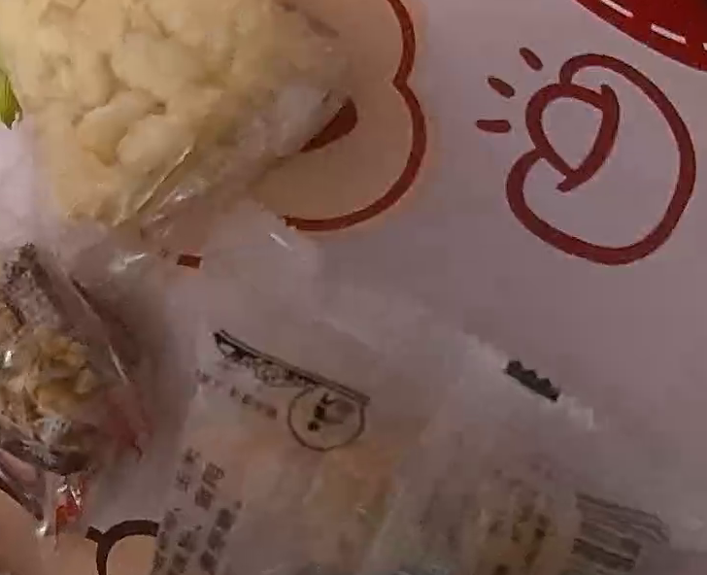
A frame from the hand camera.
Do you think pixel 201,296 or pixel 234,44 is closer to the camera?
Pixel 234,44.
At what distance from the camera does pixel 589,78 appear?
116 millimetres.
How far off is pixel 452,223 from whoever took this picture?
118 millimetres.
